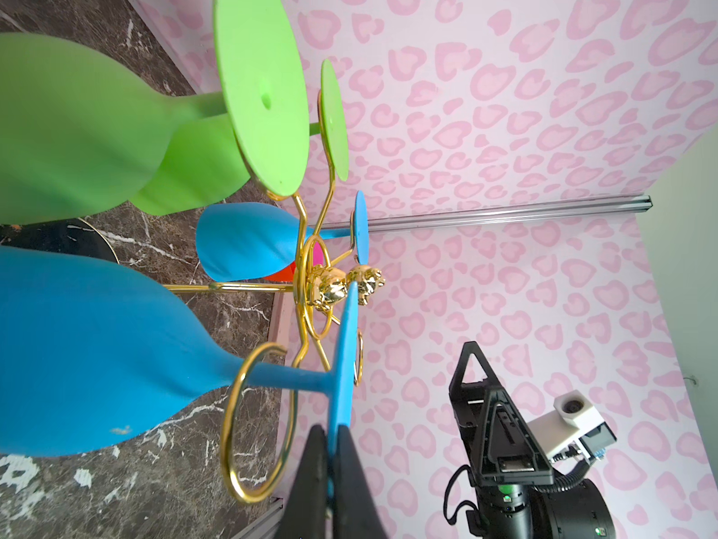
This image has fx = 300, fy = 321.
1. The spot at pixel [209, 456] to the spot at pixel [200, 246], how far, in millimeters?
404 millimeters.
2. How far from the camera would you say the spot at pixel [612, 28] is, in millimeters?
503 millimeters.
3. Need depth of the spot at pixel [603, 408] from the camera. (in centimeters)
76.3 centimeters.
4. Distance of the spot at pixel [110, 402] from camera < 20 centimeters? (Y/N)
Y.
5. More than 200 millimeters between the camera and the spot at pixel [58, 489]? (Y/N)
Y.
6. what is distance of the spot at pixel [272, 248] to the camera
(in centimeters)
28.8 centimeters.
